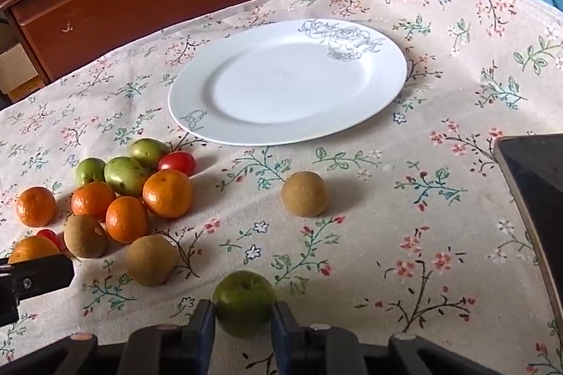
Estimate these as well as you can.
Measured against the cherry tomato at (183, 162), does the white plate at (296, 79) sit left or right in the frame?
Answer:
right
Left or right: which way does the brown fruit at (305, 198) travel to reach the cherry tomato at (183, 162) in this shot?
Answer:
left
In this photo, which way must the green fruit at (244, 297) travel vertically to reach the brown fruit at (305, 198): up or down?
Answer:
up
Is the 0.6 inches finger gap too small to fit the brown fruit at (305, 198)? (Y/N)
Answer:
Y
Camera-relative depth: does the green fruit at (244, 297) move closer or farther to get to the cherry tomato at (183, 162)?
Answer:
farther
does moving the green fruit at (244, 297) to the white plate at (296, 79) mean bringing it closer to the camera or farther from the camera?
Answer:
farther
